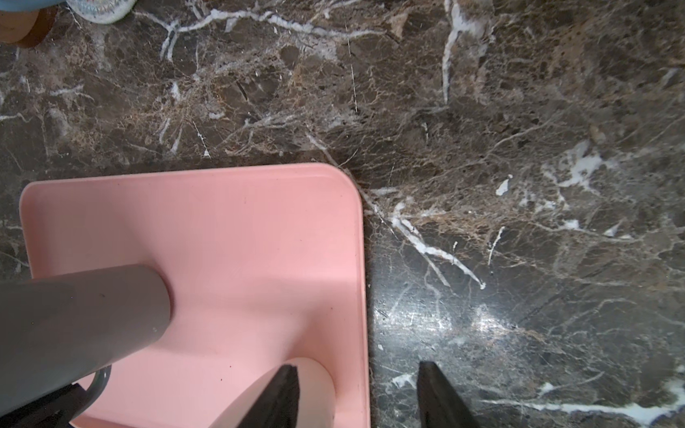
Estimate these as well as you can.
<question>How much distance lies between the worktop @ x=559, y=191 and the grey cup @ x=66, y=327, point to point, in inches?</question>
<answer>13 inches.</answer>
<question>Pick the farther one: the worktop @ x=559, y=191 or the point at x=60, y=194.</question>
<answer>The point at x=60, y=194.</answer>
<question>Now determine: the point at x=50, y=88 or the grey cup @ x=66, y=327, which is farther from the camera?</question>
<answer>The point at x=50, y=88.</answer>
